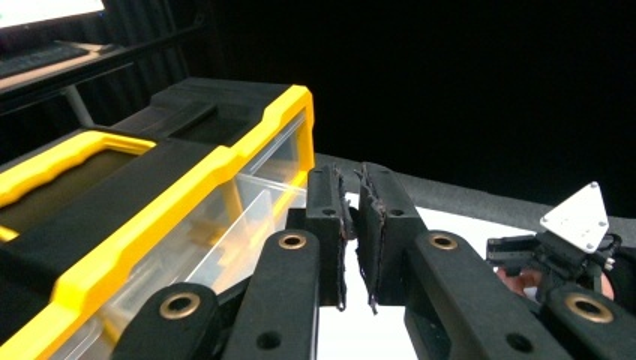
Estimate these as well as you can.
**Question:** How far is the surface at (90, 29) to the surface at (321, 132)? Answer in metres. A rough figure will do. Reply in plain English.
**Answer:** Straight-line distance, the surface at (90, 29) to the surface at (321, 132): 1.5 m.

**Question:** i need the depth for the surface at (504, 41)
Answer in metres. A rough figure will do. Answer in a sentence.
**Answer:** The camera is separated from the surface at (504, 41) by 1.1 m.

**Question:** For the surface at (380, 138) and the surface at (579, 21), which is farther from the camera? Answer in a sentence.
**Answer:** Checking the surface at (380, 138) against the surface at (579, 21), the farther from the camera turns out to be the surface at (380, 138).

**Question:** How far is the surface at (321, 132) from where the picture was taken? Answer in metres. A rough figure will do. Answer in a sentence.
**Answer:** The surface at (321, 132) sits 1.6 m from the camera.

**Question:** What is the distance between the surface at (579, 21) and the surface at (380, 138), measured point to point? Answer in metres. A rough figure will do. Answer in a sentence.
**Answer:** The surface at (380, 138) lies at a distance from the surface at (579, 21) of about 0.8 m.

